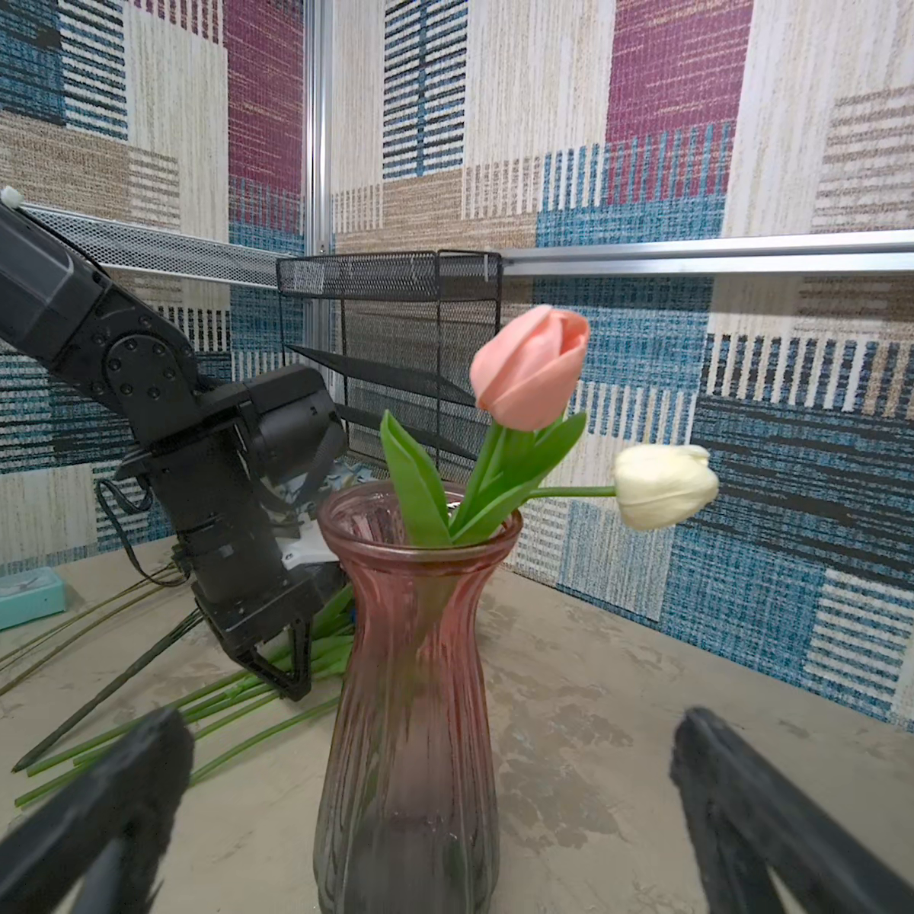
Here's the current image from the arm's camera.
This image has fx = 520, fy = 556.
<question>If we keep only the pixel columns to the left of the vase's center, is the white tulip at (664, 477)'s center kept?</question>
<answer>no</answer>
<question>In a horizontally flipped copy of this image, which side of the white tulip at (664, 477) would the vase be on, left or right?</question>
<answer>right</answer>
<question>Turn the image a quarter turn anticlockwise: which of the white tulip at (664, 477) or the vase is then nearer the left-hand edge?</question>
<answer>the white tulip</answer>
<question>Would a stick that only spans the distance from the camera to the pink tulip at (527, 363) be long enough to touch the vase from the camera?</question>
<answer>no</answer>
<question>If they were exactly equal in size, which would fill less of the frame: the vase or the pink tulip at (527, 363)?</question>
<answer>the vase</answer>
